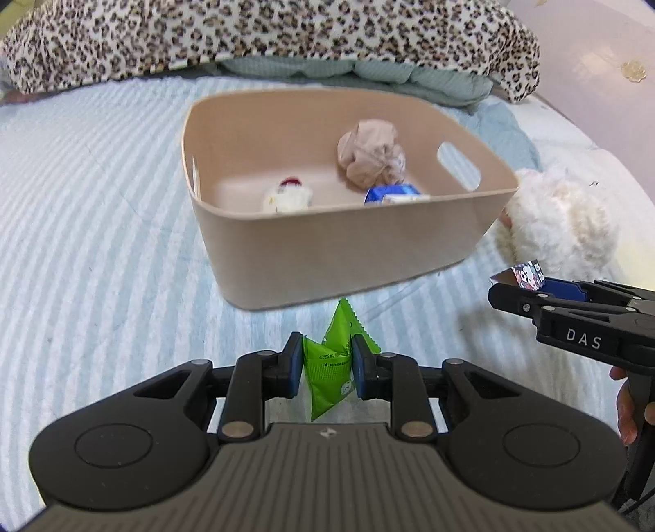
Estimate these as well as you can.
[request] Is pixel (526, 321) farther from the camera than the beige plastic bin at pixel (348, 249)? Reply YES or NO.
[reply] YES
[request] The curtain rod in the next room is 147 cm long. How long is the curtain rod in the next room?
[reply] The curtain rod in the next room is 147 cm long.
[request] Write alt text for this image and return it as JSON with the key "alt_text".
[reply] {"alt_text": "Black gripper holding a green packet in front of a beige bin on a striped bed, with a leopard-print fabric behind"}
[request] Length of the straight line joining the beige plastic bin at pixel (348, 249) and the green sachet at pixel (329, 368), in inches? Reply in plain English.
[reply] The real-world distance between the beige plastic bin at pixel (348, 249) and the green sachet at pixel (329, 368) is approximately 3.6 inches.
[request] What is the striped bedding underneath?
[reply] The beige bin
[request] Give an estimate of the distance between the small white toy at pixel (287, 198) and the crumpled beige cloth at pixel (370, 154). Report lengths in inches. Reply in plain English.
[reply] The small white toy at pixel (287, 198) and the crumpled beige cloth at pixel (370, 154) are 4.5 inches apart.
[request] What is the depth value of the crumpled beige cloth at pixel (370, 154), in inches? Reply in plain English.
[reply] Seen from the camera, the crumpled beige cloth at pixel (370, 154) lies at a depth of 12.5 inches.
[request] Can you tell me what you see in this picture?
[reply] A black gripper holds a small green packet in front of a beige bin with a few small items in it, on a bed with pale blue striped bedding, while a second black gripper is partly visible at the right.
